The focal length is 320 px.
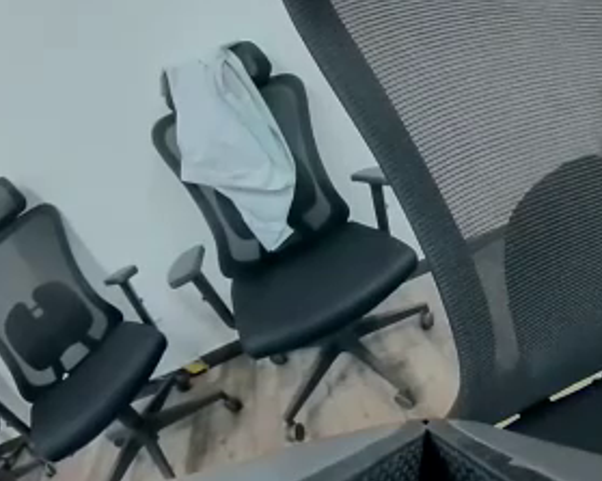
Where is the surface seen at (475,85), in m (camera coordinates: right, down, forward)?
(0.127, -0.127, 0.219)

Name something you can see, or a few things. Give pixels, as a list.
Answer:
- mesh backrest (564, 95)

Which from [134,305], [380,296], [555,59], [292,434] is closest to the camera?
[555,59]

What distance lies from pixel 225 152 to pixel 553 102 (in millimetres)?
926

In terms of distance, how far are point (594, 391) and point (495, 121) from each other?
375mm

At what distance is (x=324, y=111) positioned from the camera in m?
1.16

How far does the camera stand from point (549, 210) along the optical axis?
213mm

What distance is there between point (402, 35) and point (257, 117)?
872mm

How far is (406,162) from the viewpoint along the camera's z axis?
0.23m

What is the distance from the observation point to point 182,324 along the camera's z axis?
1441 millimetres

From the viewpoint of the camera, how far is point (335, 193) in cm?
115.5

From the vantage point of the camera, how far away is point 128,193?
1.24 m

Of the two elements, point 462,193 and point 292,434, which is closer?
point 462,193

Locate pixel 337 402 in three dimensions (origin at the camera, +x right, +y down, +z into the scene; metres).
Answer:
(0.097, 0.536, 1.025)

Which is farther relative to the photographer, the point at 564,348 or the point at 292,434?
the point at 292,434

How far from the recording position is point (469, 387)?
0.24 meters

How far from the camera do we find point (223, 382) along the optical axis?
1389 mm

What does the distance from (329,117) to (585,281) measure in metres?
1.08
